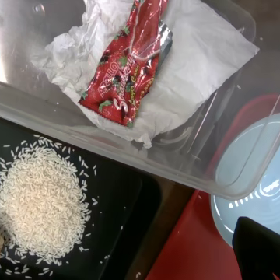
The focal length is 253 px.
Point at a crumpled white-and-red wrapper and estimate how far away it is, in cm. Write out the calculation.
Position in the image: (128, 65)
Edge pixels: (109, 44), (156, 69)
Apparent span = √((156 - 109)² + (69 - 44)²) = 53 px
True span ≈ 5.0 cm
Depth = focal length × true span / apparent span = 253 × 5.0 / 53 = 23.9 cm
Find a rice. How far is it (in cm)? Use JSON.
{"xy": [39, 205], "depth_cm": 27.7}
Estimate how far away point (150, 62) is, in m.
0.236
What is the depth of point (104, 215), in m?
0.293
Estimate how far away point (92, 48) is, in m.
0.238
